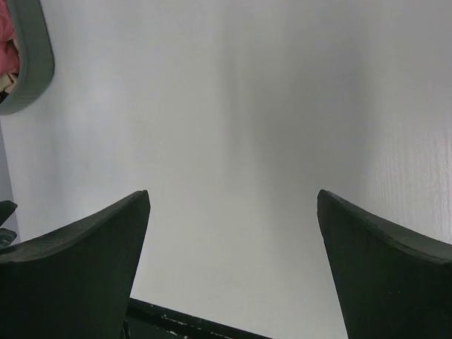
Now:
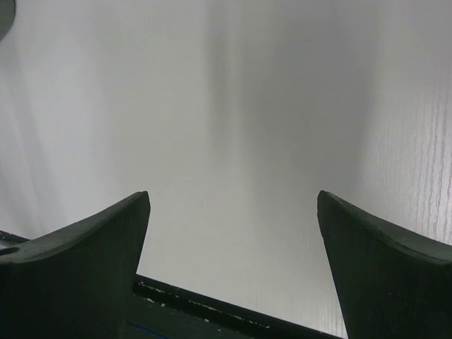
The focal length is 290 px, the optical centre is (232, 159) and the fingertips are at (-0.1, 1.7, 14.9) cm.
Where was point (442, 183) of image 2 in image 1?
[441, 202]
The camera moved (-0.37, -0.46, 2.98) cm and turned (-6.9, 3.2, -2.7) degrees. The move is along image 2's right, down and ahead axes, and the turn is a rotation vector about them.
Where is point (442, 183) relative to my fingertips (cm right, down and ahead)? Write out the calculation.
Match in image 1: (441, 202)
Lens distortion: small
Corrected for the turn = (441, 202) rotated by (6.9, -3.2, 2.7) degrees = (414, 175)
Parallax in x = 414 − 442 = -28 px
Pixels from centre = 414 − 232 = 182 px
Depth = (focal length × move right − pixels from centre × move ahead) / parallax = (290 × (-0.37) − 182 × 2.98) / (-28) = (-107.3 − 542.36) / (-28) = -649.66 / (-28) = 23.2 cm
Right of the camera ≈ 17.3 cm
Down from the camera ≈ 2.0 cm
From the fingertips = (right, down, depth) − fingertips = (17.3, 2.0, 23.2) − (-0.1, 1.7, 14.9) = (17.4, 0.3, 8.3) cm
Between the fingers? no
